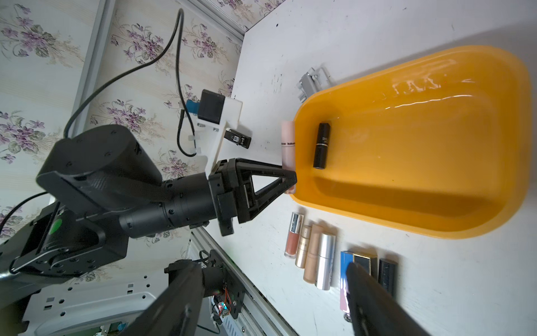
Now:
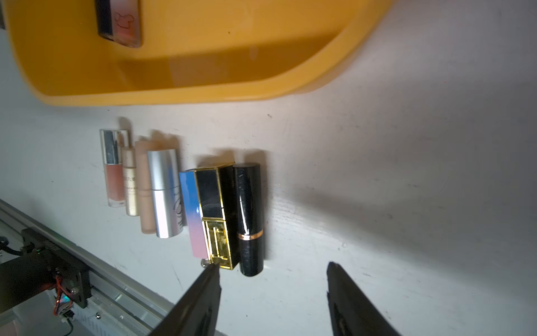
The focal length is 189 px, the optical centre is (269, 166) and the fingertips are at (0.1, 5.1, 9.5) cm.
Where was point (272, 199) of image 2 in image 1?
[405, 290]
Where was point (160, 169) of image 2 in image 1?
[327, 245]
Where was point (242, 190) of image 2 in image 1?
[385, 276]
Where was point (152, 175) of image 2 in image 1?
[321, 247]
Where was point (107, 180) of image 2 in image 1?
[287, 240]
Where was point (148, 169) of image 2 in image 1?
[318, 243]
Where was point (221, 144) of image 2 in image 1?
[368, 242]
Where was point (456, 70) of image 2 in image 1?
out of view
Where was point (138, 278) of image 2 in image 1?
[281, 312]
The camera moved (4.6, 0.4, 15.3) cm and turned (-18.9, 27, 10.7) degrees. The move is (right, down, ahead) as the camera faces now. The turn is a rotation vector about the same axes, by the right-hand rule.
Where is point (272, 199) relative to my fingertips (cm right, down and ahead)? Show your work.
In image 1: (405, 290)
Lens distortion: small
Without the rotation = (405, 290) rotated by (18.9, -27, -10.7) degrees = (300, 188)
Disparity in x = 300 − 272 = 28 px
Pixels from centre = 300 − 269 = 31 px
Depth = (focal length × move right − pixels from centre × move ahead) ÷ disparity = (189 × 4.6 − 31 × 15.3) ÷ 28 = (869.4 − 474.3) ÷ 28 = 395.1 ÷ 28 = 14.1 cm
Right of the camera ≈ 0.2 cm
Down from the camera ≈ 2.3 cm
Offset = (right, down, depth) − fingertips = (0.2, 2.3, 14.1) − (0.1, 5.1, 9.5) = (0.1, -2.8, 4.6) cm
Would closing now pinch that exact spot? no
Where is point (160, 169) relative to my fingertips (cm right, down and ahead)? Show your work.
In image 1: (327, 245)
Lens distortion: small
Without the rotation = (327, 245) rotated by (18.9, -27, -10.7) degrees = (241, 174)
Disparity in x = 241 − 160 = 81 px
Pixels from centre = 241 − 269 = -28 px
Depth = (focal length × move right − pixels from centre × move ahead) ÷ disparity = (189 × 4.6 − (-28) × 15.3) ÷ 81 = (869.4 − (-428.4)) ÷ 81 = 1297.8 ÷ 81 = 16.0 cm
Right of the camera = (x − centre x) × depth ÷ focal length = (160 − 269) × 16.0 ÷ 189 = -9.2 cm
Down from the camera = (y − centre y) × depth ÷ focal length = (169 − 166) × 16.0 ÷ 189 = 0.3 cm
Offset = (right, down, depth) − fingertips = (-9.2, 0.3, 16.0) − (0.1, 5.1, 9.5) = (-9.3, -4.8, 6.5) cm
Would closing now pinch that exact spot? no
